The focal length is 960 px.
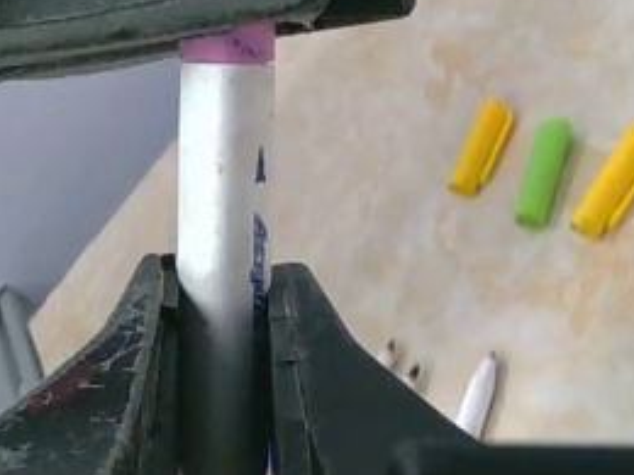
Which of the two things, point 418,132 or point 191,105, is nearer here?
point 191,105

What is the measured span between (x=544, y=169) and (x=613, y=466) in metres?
0.321

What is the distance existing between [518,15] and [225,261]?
0.329 m

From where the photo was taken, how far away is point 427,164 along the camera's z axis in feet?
1.344

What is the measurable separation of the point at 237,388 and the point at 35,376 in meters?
0.461

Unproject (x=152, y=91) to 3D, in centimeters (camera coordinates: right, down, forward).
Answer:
(-11.7, -10.4, 66.8)

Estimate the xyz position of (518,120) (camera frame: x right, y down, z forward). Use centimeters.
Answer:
(8.0, -4.7, 38.5)

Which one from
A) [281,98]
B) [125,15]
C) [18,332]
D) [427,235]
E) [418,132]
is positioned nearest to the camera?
[125,15]

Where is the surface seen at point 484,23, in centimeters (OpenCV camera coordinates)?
(7.7, -9.9, 43.8)

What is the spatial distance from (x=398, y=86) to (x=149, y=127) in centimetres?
26.7

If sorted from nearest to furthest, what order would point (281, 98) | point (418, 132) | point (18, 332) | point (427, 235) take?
point (427, 235)
point (418, 132)
point (281, 98)
point (18, 332)

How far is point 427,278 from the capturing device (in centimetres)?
37.1

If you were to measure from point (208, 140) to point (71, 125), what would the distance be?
55.4 cm

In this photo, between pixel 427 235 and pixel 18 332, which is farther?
pixel 18 332

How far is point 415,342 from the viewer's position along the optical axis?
35.6 cm

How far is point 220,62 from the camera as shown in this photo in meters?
0.124

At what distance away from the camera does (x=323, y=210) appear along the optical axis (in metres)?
0.446

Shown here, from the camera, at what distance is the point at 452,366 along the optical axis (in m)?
0.337

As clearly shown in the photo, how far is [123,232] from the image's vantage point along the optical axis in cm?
58.8

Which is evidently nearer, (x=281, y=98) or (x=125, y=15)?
(x=125, y=15)

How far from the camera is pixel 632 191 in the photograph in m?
0.318

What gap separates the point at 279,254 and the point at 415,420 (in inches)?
14.36

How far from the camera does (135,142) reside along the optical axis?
675 mm
